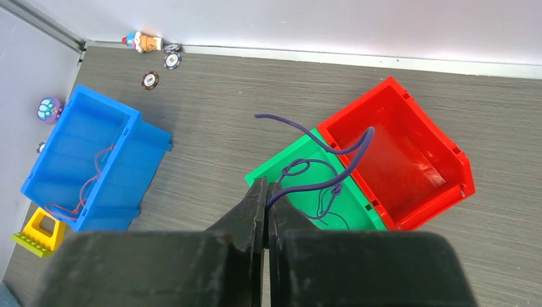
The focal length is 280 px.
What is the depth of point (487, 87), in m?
0.402
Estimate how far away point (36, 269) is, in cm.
55.3
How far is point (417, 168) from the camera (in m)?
0.402
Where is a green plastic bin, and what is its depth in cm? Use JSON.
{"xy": [305, 201], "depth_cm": 43.6}
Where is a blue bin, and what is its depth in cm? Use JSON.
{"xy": [98, 124], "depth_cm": 52.3}
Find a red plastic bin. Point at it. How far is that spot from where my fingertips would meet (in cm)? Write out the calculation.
Where the fingertips would meet: pixel (266, 185), depth ~ 14.9 cm
Red plastic bin: pixel (413, 174), depth ~ 40.2 cm
Forward = object depth - fingertip depth = 40.2 - 14.9 = 25.3 cm
Right of the fingertips ~ 20.9 cm
Down from the fingertips ~ 1.2 cm
Total distance = sqrt(forward**2 + right**2 + down**2) = sqrt(25.3**2 + 20.9**2 + 1.2**2) = 32.8 cm
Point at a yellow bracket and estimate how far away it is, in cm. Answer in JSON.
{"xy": [40, 241], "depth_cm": 54.4}
